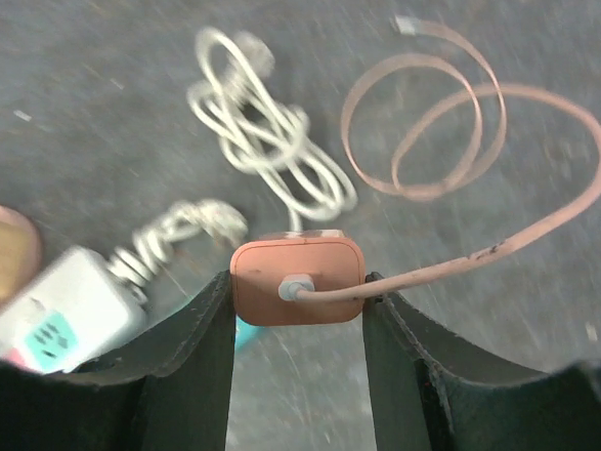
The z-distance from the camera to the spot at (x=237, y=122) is 368 millimetres.
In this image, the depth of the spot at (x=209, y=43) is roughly 371 millimetres.
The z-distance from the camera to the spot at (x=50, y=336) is 341 millimetres.
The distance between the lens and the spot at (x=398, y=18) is 419 millimetres.
